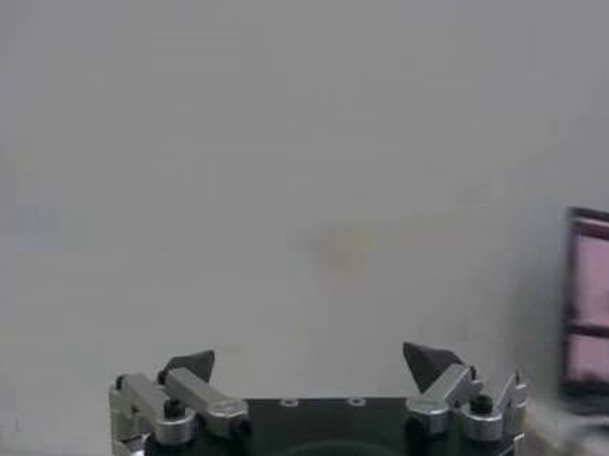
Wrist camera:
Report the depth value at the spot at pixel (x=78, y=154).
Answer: about 60.7 centimetres
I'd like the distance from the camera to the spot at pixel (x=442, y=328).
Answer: about 67.9 centimetres
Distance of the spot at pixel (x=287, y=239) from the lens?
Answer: about 64.8 centimetres
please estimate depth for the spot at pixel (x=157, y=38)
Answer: about 63.6 centimetres
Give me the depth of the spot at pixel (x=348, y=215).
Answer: about 66.5 centimetres
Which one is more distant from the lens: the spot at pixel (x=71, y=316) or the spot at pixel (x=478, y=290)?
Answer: the spot at pixel (x=478, y=290)
